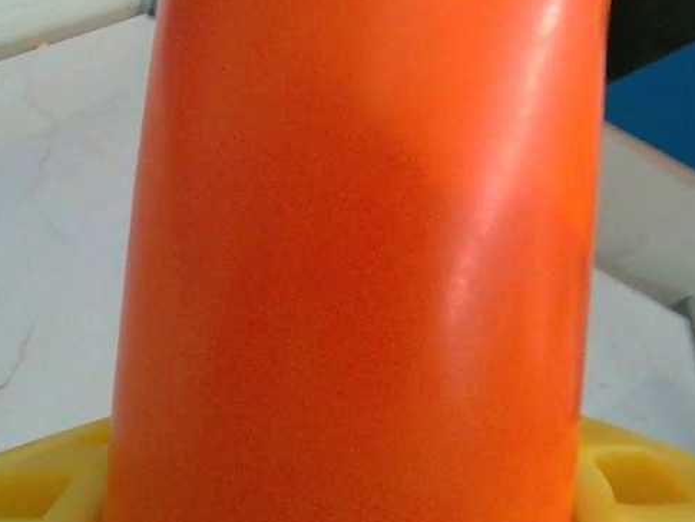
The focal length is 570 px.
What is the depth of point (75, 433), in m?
0.075
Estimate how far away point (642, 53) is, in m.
0.143
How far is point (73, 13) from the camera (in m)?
0.575
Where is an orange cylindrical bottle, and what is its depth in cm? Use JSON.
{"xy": [357, 304], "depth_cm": 5.1}
